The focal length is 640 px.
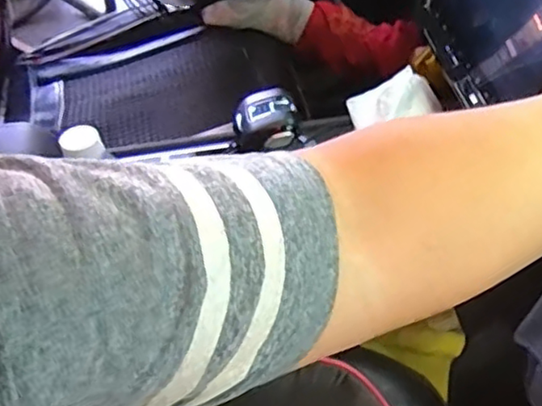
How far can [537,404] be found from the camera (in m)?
0.60

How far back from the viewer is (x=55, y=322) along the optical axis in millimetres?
205

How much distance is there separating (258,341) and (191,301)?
0.04m

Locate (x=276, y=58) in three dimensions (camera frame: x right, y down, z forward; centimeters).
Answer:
(1.3, -25.2, 111.5)

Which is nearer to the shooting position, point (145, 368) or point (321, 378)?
point (145, 368)

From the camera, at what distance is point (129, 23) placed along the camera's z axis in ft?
3.85

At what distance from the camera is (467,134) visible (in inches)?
12.14

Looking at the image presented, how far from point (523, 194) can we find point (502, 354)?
0.51 meters

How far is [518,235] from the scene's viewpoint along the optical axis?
0.30m

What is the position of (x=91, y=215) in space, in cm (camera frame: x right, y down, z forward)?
(-5.8, 0.4, 22.4)

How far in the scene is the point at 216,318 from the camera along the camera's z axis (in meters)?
0.24

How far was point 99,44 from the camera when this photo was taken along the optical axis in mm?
1165

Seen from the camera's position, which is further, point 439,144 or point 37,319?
point 439,144

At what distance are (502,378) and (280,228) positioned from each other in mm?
588

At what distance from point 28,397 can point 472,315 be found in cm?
69.8

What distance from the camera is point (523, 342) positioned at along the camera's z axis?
597mm

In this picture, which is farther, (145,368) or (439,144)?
(439,144)

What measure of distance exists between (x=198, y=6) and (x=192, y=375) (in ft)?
3.13

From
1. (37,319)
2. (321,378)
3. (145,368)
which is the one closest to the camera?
(37,319)

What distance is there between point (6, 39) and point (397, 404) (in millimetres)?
917

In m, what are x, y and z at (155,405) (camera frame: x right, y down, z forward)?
(-0.042, 0.077, 0.256)

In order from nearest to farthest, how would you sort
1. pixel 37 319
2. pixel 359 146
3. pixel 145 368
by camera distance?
pixel 37 319
pixel 145 368
pixel 359 146

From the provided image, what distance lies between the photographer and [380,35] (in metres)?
1.02
